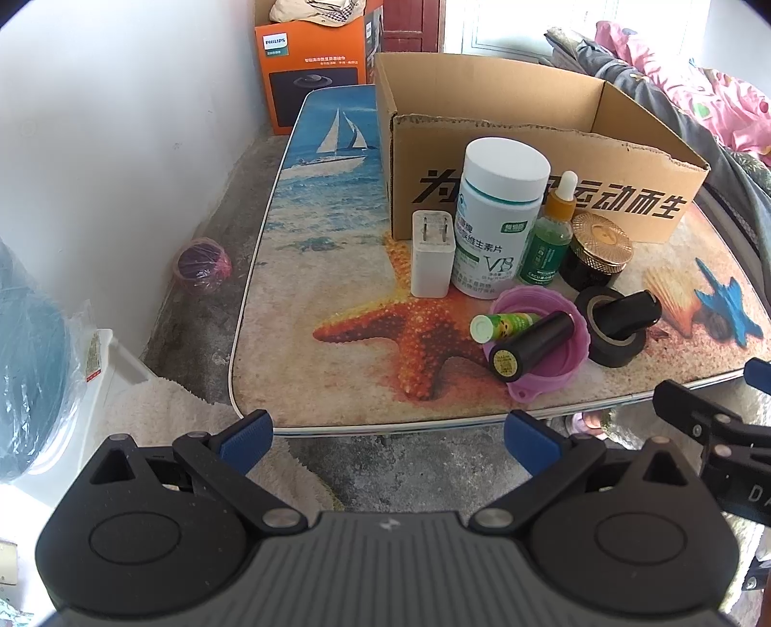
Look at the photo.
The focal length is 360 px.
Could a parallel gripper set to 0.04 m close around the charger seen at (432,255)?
yes
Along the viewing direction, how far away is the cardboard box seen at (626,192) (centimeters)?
24.1 cm
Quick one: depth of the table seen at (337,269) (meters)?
0.273 m
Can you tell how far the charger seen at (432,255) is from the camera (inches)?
8.7 in
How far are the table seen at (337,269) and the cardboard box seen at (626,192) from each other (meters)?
0.255 m
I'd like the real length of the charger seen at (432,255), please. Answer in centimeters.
6.1 cm
